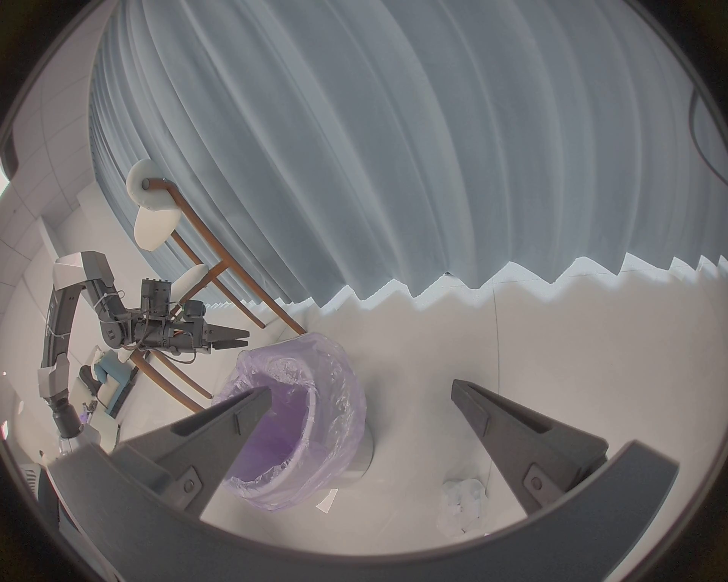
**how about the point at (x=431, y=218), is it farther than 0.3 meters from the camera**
Yes

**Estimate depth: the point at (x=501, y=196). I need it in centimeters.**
About 36.4 centimeters

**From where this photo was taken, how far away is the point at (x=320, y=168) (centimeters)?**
About 45.5 centimeters

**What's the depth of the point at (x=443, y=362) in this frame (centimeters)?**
About 41.3 centimeters

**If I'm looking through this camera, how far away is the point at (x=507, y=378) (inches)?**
About 12.4 inches

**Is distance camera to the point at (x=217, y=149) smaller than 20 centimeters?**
No

